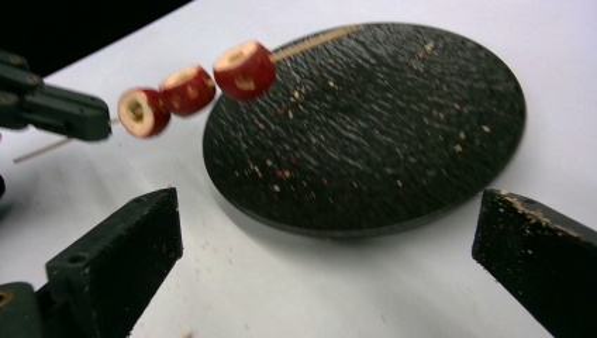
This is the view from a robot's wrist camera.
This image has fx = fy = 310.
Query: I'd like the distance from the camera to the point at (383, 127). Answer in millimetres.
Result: The camera is 206 mm from the point at (383, 127).
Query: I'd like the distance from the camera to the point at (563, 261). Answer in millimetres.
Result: Roughly 63 mm from the viewpoint.
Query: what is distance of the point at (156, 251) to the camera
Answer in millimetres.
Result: About 77 mm from the camera.
